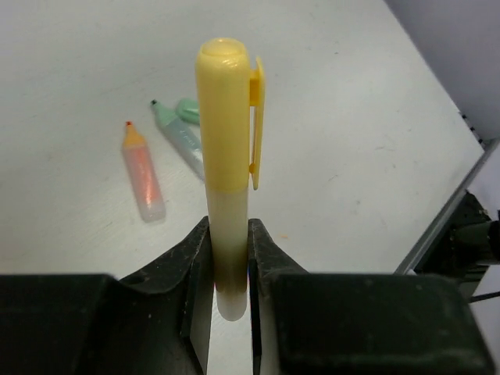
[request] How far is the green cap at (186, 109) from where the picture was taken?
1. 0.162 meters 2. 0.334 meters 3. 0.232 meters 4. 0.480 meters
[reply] 2
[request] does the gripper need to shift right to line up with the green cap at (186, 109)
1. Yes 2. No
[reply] 2
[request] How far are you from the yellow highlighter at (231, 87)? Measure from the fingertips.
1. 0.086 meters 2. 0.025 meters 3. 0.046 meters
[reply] 1
